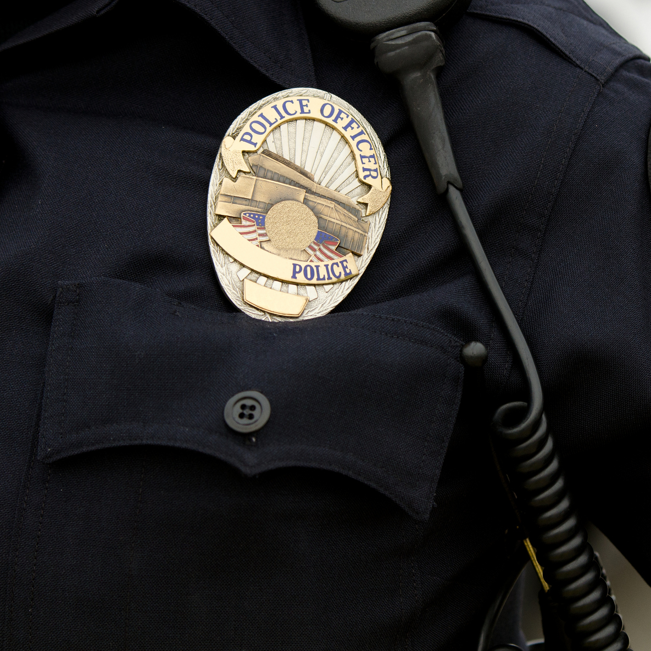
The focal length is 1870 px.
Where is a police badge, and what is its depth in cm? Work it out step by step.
Pixel: (296, 203)
Edges: (273, 318), (320, 91)
Size in the image = √((320 − 273)² + (318 − 91)²) = 232 px
Physical size ≈ 7.3 cm
Depth = focal length × physical size / size in the image = 1870 × 7.3 / 232 = 58.8 cm
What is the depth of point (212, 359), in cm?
56.7
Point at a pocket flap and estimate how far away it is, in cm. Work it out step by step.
Pixel: (224, 355)
Edges: (49, 359), (456, 411)
Size in the image = √((456 − 49)² + (411 − 359)²) = 410 px
Physical size ≈ 12.5 cm
Depth = focal length × physical size / size in the image = 1870 × 12.5 / 410 = 57.0 cm
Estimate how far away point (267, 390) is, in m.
0.57
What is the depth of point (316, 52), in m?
0.62
